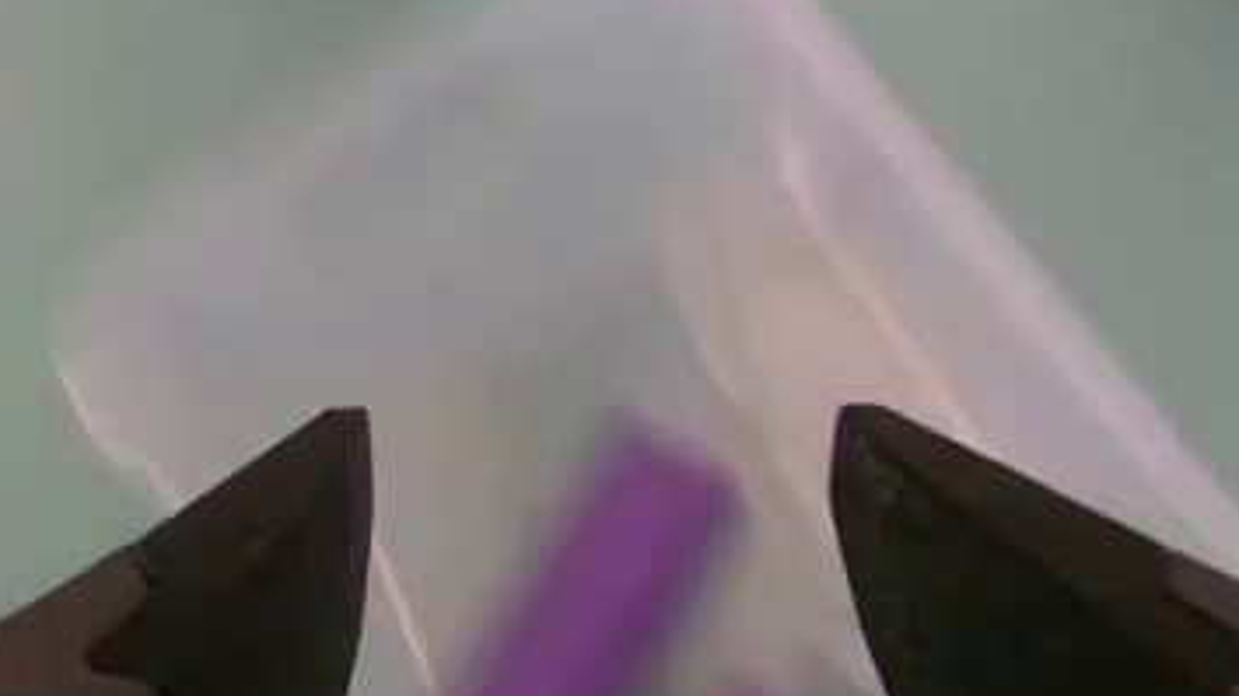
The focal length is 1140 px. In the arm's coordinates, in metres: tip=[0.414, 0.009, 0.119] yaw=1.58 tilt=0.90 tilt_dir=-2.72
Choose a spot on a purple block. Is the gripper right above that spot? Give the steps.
Purple block: pixel (617, 578)
Spot straight below the gripper: (850, 610)
Gap right in the image ≈ -0.037 m
Gap up in the image ≈ 0.005 m
Image right, in the arm's axes = (cos(yaw), sin(yaw)) = (cos(1.58), sin(1.58)) = (-0.009, 1.000)
Image up, in the arm's axes = (-sin(yaw), cos(yaw)) = (-1.000, -0.009)
Move = gap right × image right + gap up × image up = -0.037 × (-0.009, 1.000) + 0.005 × (-1.000, -0.009) = (-0.005, -0.037) m
Target = tip + move = (0.414, 0.009) + (-0.005, -0.037) = (0.409, -0.028) m
Length of the move = √((-0.005)² + (-0.037)²) = 0.037 m
Lined up (within 0.02 m)? 0.037 ≥ 0.02, so no
